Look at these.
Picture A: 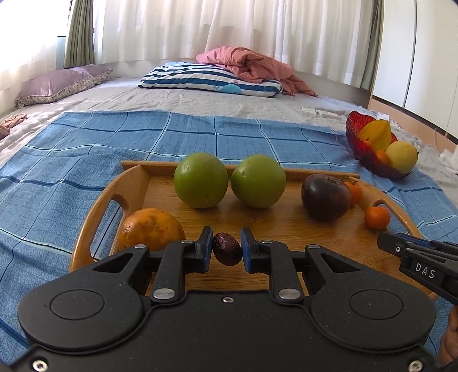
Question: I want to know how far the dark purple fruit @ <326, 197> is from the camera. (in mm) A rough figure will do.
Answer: ~218 millimeters

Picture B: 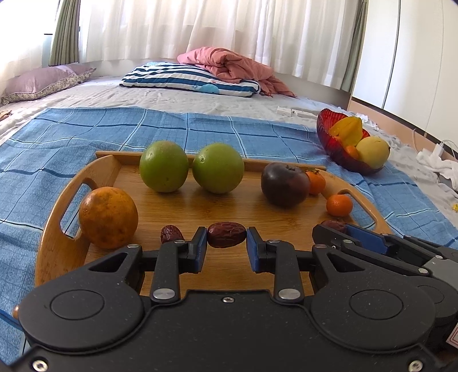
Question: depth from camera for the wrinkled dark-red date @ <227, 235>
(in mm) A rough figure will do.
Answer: ~149 millimeters

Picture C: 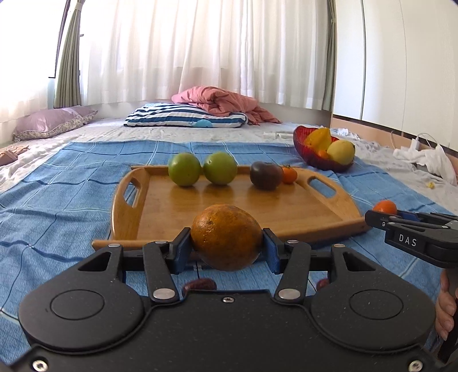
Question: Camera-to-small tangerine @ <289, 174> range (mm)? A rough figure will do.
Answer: ~417 millimeters

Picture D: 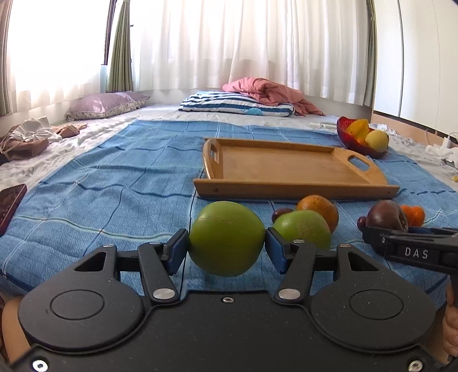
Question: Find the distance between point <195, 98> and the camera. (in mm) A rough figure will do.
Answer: ~1295 millimeters

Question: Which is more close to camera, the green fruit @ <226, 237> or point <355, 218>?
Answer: the green fruit @ <226, 237>

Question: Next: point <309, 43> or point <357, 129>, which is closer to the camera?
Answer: point <357, 129>

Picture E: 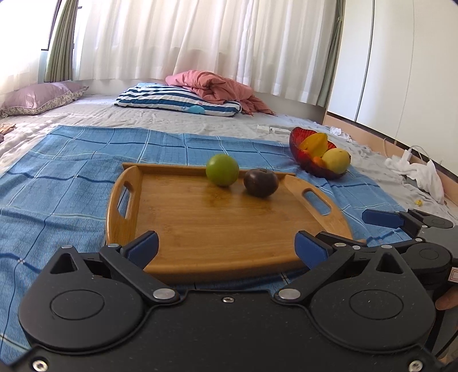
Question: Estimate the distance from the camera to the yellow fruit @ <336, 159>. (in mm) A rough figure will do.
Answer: ~550 millimeters

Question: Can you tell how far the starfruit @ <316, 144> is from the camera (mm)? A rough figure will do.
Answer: ~609 millimeters

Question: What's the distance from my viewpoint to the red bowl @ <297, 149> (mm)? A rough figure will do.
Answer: ~587 millimeters

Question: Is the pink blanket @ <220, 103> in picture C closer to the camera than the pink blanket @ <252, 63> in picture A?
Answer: no

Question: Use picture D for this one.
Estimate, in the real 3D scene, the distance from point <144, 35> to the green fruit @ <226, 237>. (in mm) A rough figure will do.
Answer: ~1986 millimeters

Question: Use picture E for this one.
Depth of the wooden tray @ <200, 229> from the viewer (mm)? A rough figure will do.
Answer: ~285 millimeters

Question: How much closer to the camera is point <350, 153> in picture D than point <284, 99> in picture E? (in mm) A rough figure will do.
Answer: 1289 millimeters

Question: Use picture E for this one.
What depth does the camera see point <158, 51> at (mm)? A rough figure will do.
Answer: ~1349 millimeters

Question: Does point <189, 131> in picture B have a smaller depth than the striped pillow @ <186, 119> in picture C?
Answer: yes

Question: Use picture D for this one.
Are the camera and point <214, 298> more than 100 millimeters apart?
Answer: no

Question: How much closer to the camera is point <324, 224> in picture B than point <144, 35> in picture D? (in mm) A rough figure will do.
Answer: 1258 millimeters

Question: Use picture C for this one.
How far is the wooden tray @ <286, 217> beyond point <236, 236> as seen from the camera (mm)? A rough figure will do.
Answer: ~180 millimeters

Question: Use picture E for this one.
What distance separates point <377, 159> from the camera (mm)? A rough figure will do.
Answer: ~929 millimeters

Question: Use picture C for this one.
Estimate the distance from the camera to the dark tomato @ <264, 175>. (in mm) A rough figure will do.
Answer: ~372 millimeters

